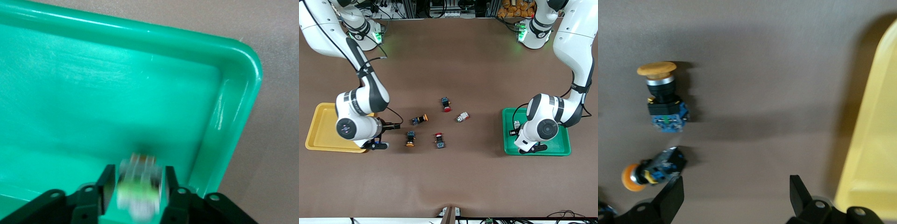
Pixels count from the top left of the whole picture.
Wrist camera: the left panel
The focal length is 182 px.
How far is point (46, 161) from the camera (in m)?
0.21
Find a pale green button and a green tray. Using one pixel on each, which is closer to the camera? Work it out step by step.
Pale green button: at (138, 189), depth ≈ 13.8 cm
Green tray: at (117, 93), depth ≈ 16.9 cm
Depths: 13.8 < 16.9
Answer: pale green button
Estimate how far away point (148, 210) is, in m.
0.14
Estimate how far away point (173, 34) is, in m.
0.12
